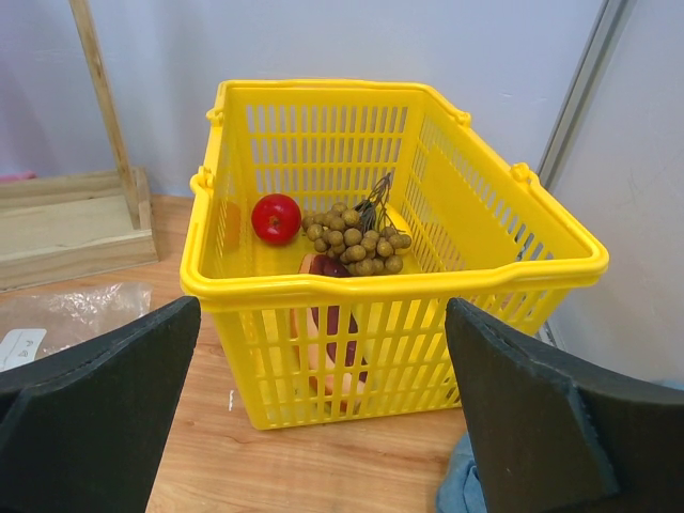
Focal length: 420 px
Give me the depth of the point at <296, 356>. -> ~36.3 cm
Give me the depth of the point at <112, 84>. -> ~70.0 cm
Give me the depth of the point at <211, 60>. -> ~66.4 cm
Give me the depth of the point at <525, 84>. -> ~64.4 cm
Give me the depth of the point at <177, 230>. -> ~70.7 cm
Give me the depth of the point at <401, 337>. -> ~34.0 cm
